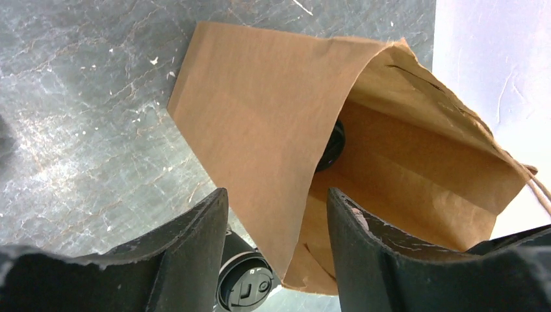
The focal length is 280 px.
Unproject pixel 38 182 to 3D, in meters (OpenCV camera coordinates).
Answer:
(-0.275, 0.030, 0.317)

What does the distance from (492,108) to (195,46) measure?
2.138 feet

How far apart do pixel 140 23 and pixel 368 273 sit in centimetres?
36.4

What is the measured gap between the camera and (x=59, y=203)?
334 millimetres

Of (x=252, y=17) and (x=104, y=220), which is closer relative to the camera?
(x=104, y=220)

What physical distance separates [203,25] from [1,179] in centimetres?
27.7

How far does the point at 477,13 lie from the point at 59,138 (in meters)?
0.766

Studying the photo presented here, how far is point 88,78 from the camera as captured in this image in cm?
31.4

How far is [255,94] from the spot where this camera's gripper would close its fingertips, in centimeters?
8.3

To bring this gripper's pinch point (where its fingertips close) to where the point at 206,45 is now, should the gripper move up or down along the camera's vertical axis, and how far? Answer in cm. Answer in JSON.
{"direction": "up", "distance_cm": 14.1}

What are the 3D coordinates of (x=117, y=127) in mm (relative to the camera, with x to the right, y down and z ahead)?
(-200, -36, 345)

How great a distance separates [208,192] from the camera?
43.9 centimetres

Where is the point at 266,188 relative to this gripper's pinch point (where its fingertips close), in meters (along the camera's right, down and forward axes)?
(-0.006, 0.000, 0.014)

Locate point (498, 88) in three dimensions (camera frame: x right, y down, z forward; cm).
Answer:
(47.4, -14.8, 60.5)

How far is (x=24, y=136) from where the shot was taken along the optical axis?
0.299 metres

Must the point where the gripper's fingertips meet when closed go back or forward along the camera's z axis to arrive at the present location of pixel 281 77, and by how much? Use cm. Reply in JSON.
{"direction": "forward", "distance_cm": 3.2}

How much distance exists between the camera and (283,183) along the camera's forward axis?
15.2cm

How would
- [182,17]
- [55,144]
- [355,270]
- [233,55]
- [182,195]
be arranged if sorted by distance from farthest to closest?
1. [182,195]
2. [182,17]
3. [55,144]
4. [233,55]
5. [355,270]

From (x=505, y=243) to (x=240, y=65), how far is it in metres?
0.232

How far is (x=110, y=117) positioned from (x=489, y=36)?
71.5cm

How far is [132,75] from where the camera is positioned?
0.337m

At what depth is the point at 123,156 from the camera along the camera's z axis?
1.175 ft

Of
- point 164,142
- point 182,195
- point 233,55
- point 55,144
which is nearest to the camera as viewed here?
point 233,55

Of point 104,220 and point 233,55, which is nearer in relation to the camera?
point 233,55

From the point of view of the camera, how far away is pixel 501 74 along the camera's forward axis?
0.590m

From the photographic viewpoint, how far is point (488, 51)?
0.593m

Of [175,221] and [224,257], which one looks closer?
[175,221]
